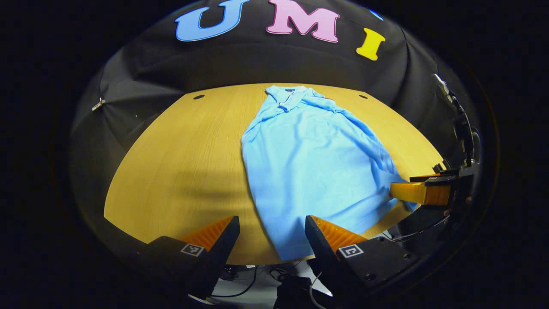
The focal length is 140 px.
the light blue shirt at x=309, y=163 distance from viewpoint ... 0.224 m
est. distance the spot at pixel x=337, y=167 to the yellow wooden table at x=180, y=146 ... 0.323 m
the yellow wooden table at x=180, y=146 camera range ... 0.254 m
